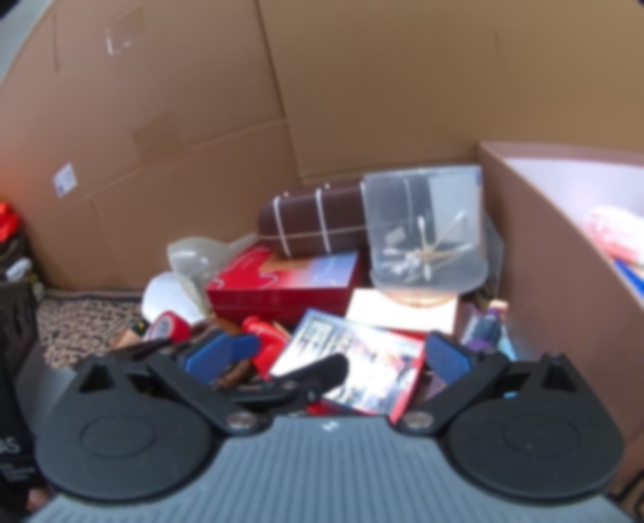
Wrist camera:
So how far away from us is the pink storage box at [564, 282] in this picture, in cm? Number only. 10.5
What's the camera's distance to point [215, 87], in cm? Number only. 25.9
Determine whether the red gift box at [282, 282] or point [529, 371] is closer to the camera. point [529, 371]
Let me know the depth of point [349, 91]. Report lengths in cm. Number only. 24.5
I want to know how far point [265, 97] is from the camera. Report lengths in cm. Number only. 26.2
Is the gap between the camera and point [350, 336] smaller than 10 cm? no
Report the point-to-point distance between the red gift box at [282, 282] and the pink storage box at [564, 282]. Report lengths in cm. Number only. 20.9
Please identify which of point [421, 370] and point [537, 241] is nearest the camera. point [537, 241]
